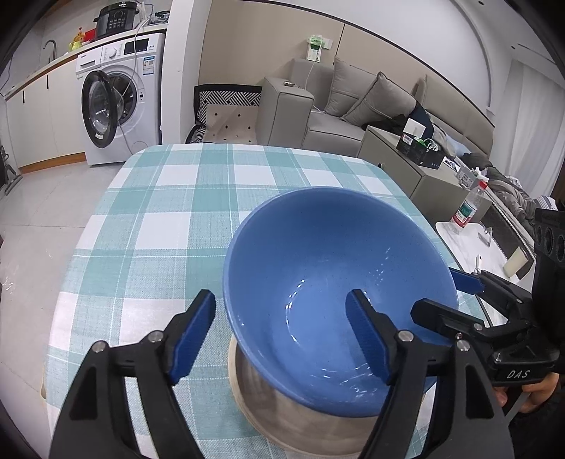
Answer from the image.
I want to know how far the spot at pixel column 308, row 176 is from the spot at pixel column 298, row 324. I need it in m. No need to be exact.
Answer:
0.35
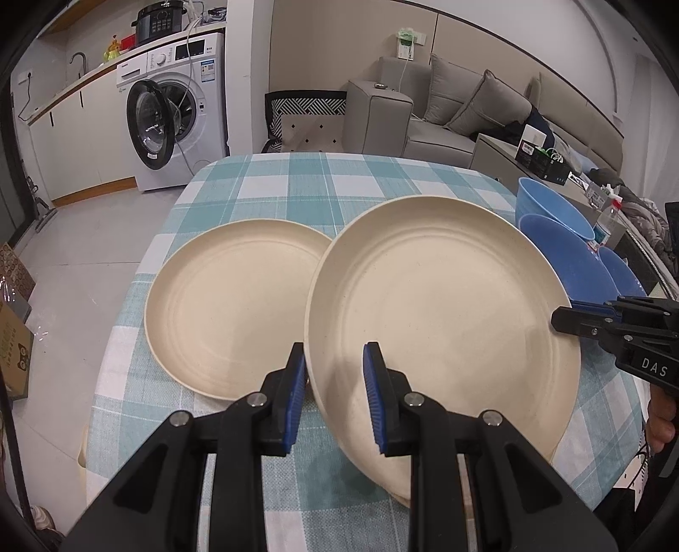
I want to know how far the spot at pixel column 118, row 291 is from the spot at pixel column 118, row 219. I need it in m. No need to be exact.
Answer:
0.60
